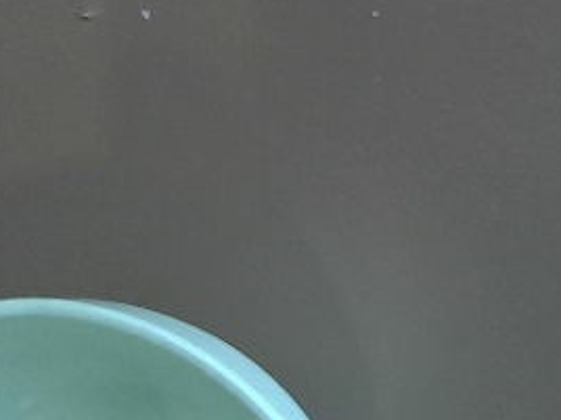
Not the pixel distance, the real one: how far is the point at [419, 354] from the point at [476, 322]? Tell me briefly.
Close to 1.6 centimeters.

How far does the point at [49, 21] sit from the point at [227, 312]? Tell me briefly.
8.7 centimeters or so.

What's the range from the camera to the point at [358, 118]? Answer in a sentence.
I'd estimate 23.3 centimeters.

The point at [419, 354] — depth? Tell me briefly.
About 23.6 centimeters.

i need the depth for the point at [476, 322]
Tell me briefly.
Somewhere near 23.2 centimeters.

